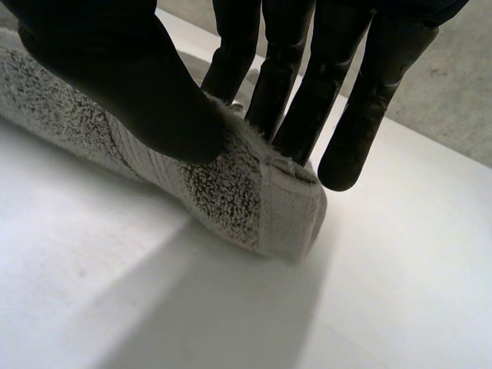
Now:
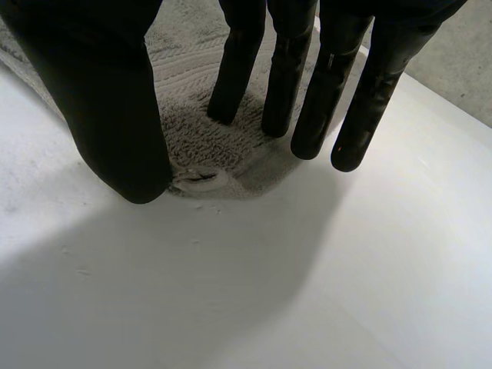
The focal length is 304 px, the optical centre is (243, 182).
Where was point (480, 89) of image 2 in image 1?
[410, 106]
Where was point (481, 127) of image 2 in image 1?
[416, 137]
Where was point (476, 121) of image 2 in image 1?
[411, 132]
